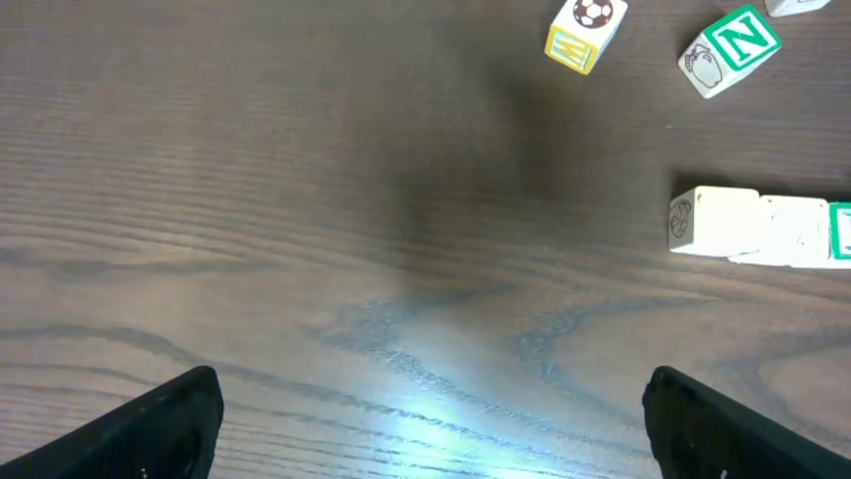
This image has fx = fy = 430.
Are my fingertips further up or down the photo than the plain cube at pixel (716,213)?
Down.

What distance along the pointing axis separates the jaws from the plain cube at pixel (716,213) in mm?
123 millimeters.

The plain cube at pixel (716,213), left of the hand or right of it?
Right.

